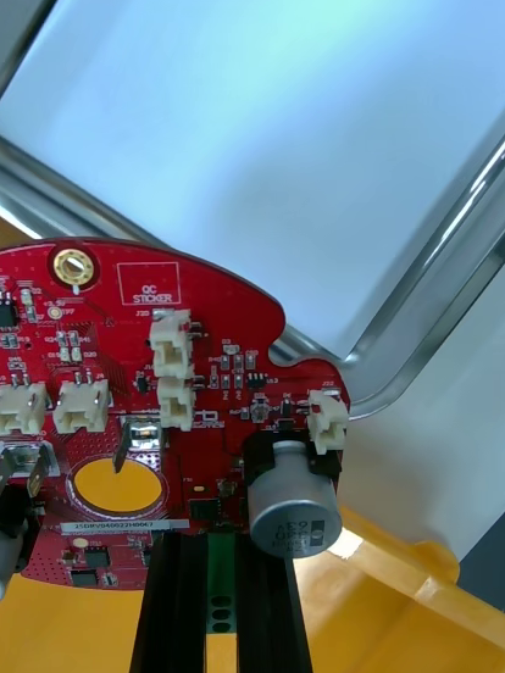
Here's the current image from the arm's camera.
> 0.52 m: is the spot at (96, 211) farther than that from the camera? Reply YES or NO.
NO
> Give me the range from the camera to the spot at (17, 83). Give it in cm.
21 cm
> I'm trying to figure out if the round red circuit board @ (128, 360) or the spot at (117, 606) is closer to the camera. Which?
the round red circuit board @ (128, 360)
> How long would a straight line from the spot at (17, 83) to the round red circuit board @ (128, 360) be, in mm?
189 mm
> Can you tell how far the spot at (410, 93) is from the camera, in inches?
9 in
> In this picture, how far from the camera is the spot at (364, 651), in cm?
32 cm
